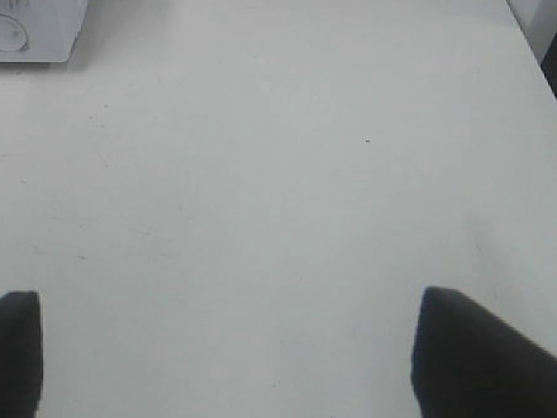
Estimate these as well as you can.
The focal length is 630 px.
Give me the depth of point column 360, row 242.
43.5 cm.
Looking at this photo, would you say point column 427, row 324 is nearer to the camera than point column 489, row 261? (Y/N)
Y
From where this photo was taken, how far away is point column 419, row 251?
That's 43.4 cm.
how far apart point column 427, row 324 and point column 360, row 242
Around 31.8 cm, point to point.
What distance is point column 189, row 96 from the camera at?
I'd say 51.0 cm.
